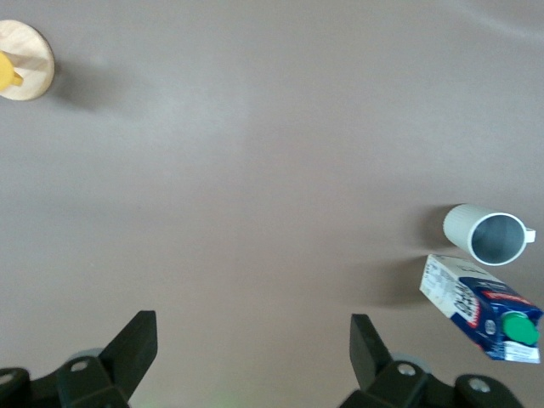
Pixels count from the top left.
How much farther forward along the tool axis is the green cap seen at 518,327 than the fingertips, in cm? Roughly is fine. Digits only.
23
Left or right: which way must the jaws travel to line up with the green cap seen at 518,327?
right
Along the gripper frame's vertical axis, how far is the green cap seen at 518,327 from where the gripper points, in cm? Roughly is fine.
11 down
